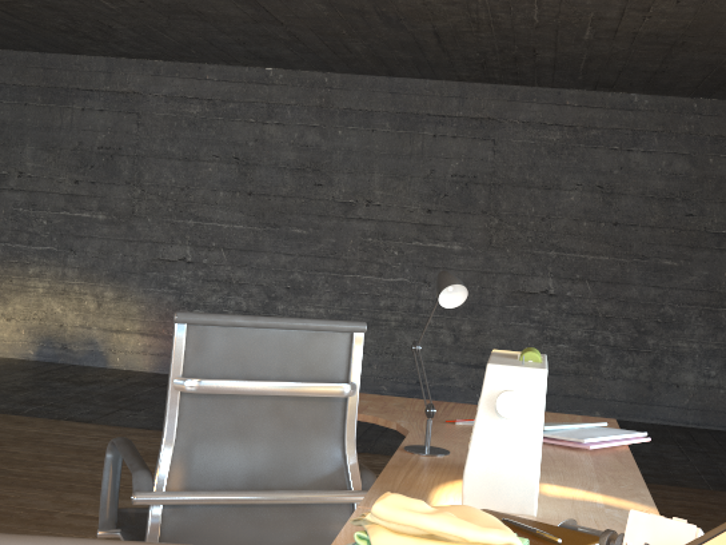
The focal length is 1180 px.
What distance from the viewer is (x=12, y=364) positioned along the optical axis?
975 centimetres

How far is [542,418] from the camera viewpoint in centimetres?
213

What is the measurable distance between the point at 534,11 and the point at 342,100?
346cm

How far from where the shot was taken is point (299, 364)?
2.68m

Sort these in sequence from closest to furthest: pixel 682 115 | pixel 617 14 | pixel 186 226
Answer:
pixel 617 14 < pixel 682 115 < pixel 186 226

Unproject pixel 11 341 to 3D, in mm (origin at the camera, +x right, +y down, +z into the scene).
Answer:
(-2958, 567, 10116)

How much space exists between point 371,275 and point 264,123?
1.55 meters

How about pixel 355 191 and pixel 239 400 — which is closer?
pixel 239 400

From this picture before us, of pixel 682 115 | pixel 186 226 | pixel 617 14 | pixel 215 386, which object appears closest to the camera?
pixel 215 386

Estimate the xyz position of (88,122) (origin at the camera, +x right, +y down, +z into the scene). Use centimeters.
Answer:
(-232, -128, 998)

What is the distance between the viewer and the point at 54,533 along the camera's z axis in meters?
4.54

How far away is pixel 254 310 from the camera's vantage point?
32.1ft

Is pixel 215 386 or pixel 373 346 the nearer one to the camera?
pixel 215 386

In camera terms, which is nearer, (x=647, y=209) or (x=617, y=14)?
(x=617, y=14)

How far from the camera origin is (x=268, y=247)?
9.77 metres

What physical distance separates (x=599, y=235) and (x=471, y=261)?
3.43 ft

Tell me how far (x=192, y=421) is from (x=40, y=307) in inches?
308

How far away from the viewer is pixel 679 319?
9.30m

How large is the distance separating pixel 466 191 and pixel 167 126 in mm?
2572

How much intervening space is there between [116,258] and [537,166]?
3583 mm

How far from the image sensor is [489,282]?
9515 mm

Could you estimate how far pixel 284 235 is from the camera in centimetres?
976

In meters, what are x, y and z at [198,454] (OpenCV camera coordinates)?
(-0.35, 0.39, 2.60)
